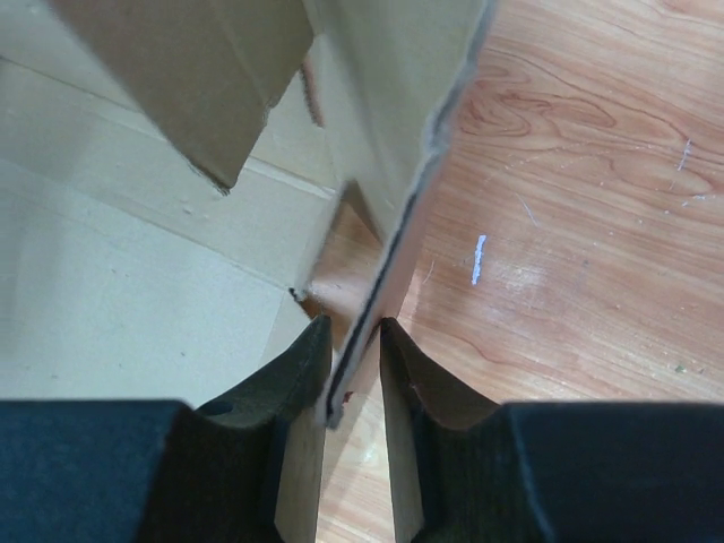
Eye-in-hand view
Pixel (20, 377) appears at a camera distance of 30.8 cm.
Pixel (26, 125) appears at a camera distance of 28.0 cm.
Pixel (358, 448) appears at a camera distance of 25.2 cm.
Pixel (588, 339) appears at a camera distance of 21.7 cm.
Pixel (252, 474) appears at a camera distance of 5.3 cm.
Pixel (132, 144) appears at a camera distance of 26.3 cm.
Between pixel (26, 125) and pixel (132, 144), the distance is 8.1 cm.
